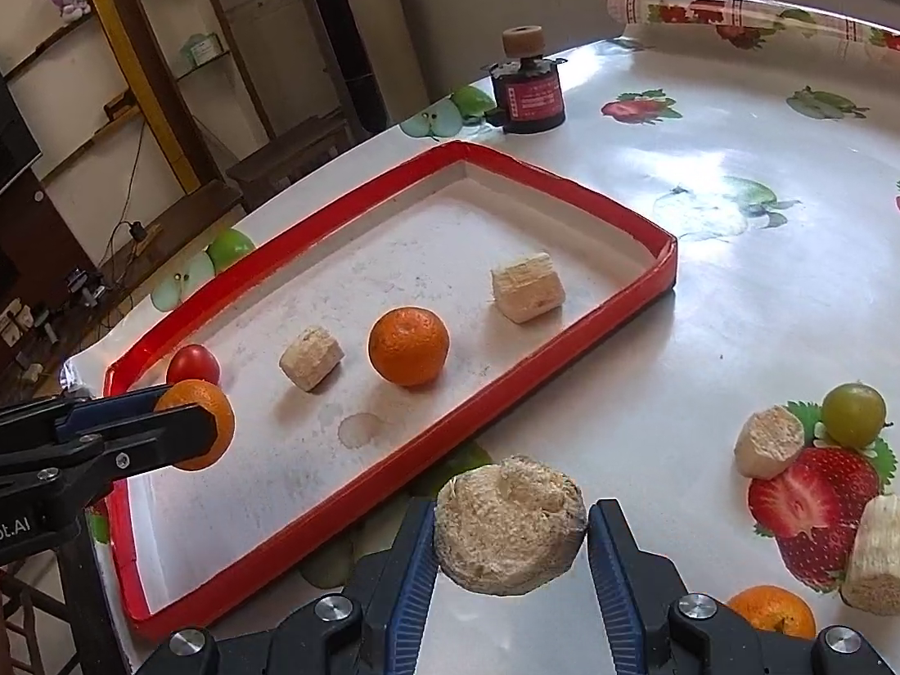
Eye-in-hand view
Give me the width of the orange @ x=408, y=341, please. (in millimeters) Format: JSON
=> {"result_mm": 35}
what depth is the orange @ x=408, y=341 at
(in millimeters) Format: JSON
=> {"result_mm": 211}
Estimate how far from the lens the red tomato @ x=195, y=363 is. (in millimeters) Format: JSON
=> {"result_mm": 239}
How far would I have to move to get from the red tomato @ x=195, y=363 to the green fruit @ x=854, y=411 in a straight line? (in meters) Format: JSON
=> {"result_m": 0.317}
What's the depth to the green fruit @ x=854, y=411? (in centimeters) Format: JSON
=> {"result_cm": 16.2}
